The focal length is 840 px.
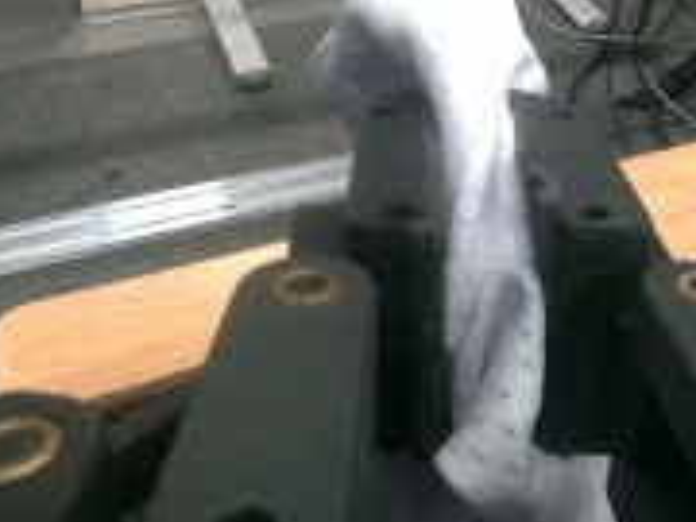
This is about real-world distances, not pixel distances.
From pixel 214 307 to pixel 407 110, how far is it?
35.2cm

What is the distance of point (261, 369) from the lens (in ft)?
0.227

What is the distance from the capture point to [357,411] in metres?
0.064

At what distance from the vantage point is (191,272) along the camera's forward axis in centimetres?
46.6

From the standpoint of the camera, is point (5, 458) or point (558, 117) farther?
point (558, 117)

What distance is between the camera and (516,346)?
0.092 metres

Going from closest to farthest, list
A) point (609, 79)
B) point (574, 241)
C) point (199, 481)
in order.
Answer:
point (199, 481) → point (574, 241) → point (609, 79)

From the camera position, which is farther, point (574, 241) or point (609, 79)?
point (609, 79)

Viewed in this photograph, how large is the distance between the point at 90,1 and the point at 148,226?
2.020ft

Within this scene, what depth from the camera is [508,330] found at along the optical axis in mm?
93

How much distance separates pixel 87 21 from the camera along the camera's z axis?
1.649 m

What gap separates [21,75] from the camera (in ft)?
4.987

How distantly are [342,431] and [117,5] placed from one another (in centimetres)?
176.3

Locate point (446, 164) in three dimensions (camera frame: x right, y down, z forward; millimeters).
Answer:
(12, -12, 102)

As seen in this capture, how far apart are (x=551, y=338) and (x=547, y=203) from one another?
0.015 m

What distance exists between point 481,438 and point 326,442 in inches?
1.40

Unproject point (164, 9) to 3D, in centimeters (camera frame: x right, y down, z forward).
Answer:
(-36.3, -50.4, 169.7)

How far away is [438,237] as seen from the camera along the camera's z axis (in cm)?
9.0

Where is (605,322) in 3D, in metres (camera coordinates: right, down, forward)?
(0.028, 0.007, 0.089)

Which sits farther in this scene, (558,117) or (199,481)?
(558,117)

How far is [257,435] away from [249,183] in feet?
4.450

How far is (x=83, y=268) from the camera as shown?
1.255m

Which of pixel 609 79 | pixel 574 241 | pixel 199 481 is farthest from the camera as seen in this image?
pixel 609 79
